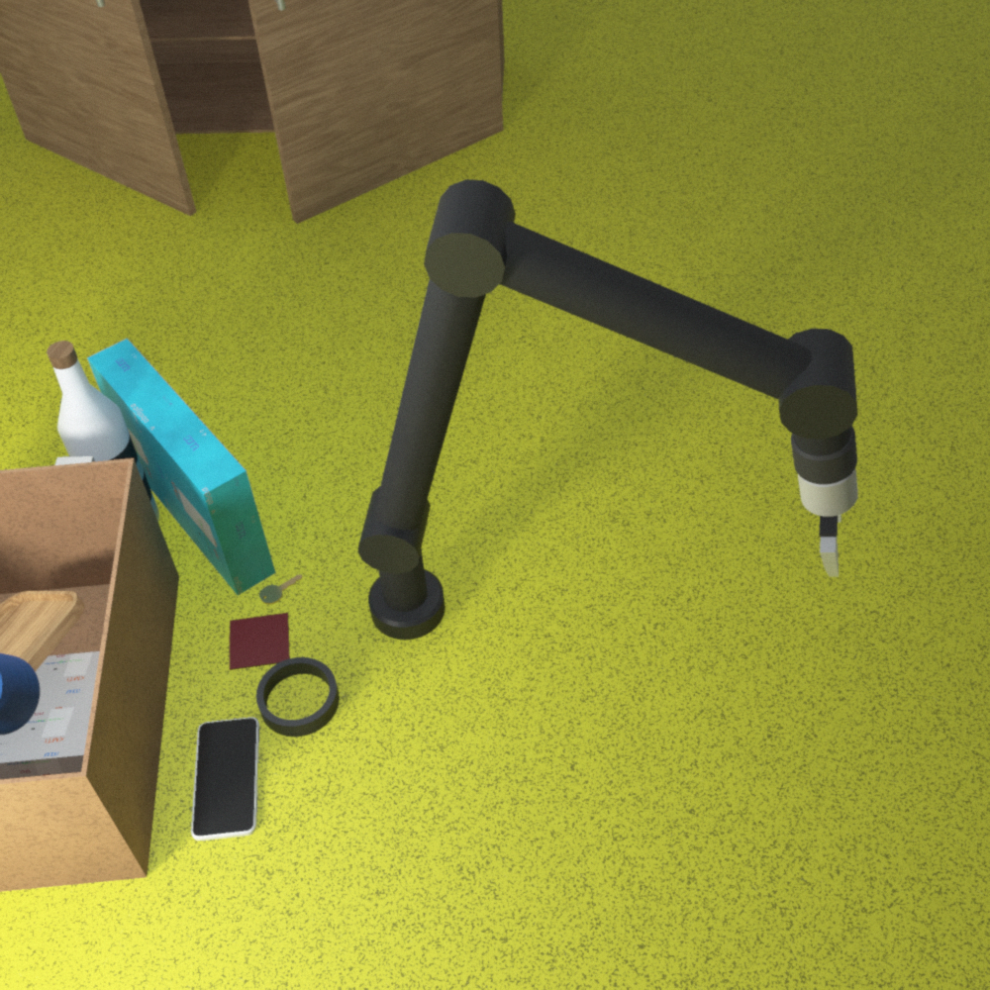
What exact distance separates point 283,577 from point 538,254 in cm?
66.0

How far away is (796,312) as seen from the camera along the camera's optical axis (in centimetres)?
184.6

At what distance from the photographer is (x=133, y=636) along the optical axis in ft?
4.388

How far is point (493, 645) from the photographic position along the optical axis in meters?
1.479

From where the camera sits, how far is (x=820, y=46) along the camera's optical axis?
2.334m

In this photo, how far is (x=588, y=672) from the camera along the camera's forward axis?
1.449 meters

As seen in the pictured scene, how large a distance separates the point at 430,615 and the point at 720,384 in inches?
22.39

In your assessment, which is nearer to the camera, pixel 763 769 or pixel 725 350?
pixel 725 350

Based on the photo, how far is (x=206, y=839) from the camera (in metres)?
1.328

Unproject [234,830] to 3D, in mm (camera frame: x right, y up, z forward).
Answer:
(-279, -359, 1329)

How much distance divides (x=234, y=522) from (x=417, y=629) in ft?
0.819

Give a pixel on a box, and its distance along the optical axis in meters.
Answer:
(187, 467), 1.427 meters

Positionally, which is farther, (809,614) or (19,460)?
(19,460)

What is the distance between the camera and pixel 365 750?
4.574 feet

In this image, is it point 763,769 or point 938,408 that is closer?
point 763,769

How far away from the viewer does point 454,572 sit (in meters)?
1.554

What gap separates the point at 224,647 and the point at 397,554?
0.276m

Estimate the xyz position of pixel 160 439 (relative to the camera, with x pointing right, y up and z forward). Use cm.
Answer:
(-39.3, 6.6, 145.9)
